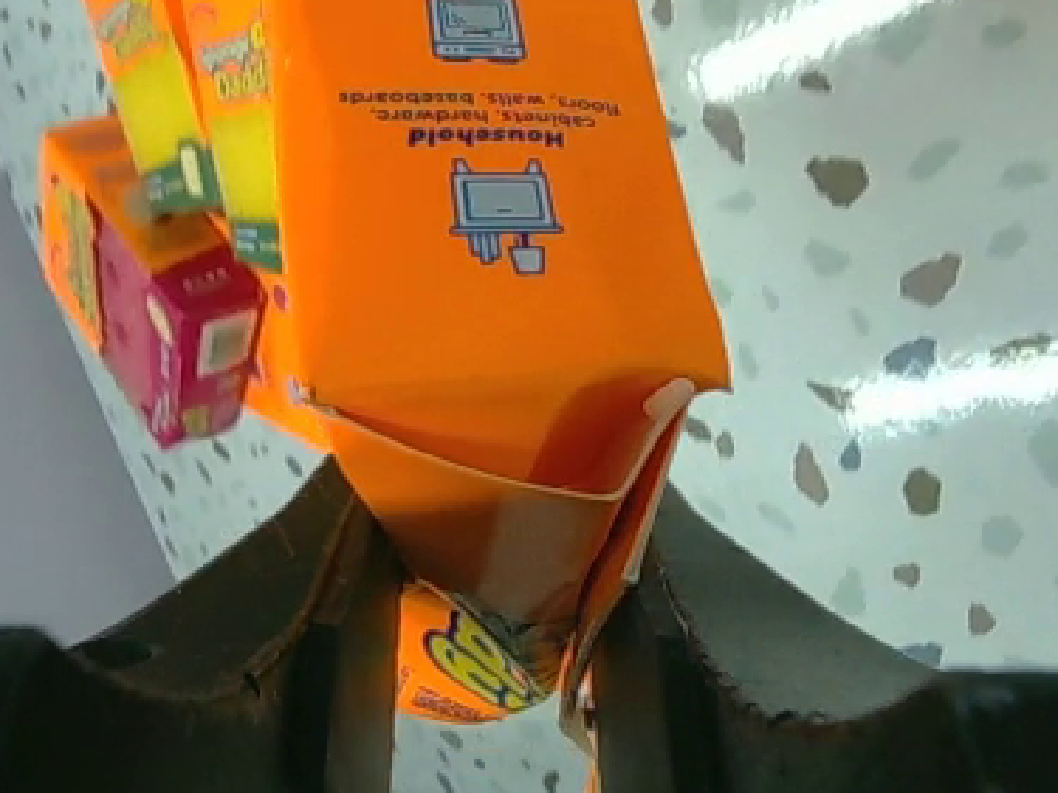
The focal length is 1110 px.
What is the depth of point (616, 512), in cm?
10.4
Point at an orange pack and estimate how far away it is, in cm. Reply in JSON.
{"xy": [500, 303], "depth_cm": 9.6}
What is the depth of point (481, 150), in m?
0.10
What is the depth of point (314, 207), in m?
0.10
